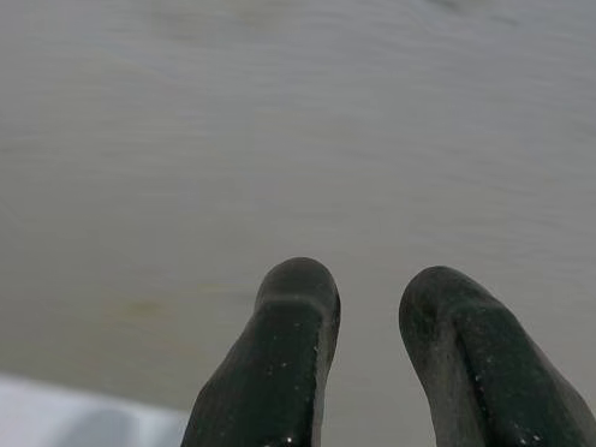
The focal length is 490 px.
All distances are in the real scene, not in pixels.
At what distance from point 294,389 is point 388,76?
207mm

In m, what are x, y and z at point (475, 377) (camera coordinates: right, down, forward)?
(0.024, 0.021, 0.063)

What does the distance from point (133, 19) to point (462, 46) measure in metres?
0.16

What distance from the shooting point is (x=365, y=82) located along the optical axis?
24.4cm

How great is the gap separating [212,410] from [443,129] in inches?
8.55

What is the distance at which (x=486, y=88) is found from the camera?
233 millimetres

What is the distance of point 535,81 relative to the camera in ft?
0.75

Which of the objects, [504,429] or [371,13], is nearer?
[504,429]

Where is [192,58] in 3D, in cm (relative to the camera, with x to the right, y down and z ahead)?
(-5.4, -8.5, 26.0)

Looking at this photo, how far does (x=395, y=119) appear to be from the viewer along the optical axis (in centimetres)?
24.9

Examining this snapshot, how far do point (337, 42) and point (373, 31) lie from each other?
0.059 ft

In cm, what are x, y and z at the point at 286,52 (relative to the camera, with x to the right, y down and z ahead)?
(-0.5, -8.5, 24.7)

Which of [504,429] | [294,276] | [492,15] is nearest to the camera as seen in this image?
[504,429]

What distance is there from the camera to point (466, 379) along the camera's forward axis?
0.07 metres

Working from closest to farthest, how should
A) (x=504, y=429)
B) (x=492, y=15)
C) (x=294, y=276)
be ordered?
(x=504, y=429) → (x=294, y=276) → (x=492, y=15)

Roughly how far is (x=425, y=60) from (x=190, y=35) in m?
0.12

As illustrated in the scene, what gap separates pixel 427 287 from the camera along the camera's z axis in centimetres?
8.9

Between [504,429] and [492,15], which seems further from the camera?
[492,15]

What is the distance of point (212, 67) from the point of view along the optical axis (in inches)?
10.23

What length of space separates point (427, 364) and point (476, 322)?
2.0cm

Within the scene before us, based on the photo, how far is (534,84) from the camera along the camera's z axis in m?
0.23

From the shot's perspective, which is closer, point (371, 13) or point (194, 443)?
point (194, 443)

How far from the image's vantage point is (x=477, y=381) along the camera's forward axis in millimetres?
62
